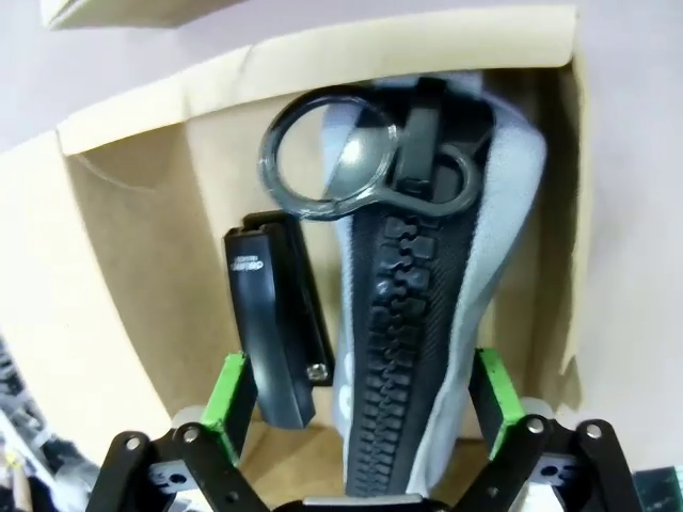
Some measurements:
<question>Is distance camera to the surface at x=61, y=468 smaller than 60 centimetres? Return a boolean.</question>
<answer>false</answer>
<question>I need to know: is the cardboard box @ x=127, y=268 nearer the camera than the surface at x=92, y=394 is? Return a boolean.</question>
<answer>true</answer>
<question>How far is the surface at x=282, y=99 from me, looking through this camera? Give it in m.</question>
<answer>Roughly 0.176 metres.</answer>
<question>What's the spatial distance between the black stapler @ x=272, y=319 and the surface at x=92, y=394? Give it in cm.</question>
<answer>That's roughly 13.7 centimetres.</answer>
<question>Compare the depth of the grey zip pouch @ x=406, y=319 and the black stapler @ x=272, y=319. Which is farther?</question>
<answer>I'd go with the black stapler.</answer>
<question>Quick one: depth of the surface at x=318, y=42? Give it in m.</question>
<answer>I'd say 0.084 metres.</answer>
